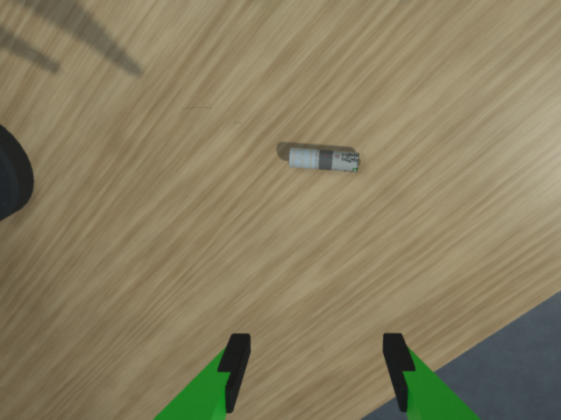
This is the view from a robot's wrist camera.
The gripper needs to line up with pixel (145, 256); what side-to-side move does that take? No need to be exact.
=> left 6 in
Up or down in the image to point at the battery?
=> up
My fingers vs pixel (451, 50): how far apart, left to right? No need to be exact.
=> right 4 in
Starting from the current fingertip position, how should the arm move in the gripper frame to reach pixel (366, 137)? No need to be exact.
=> right 1 in, up 2 in, forward 7 in
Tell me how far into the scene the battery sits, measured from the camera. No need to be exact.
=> 12 in
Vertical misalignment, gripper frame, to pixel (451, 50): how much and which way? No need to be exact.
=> up 5 in
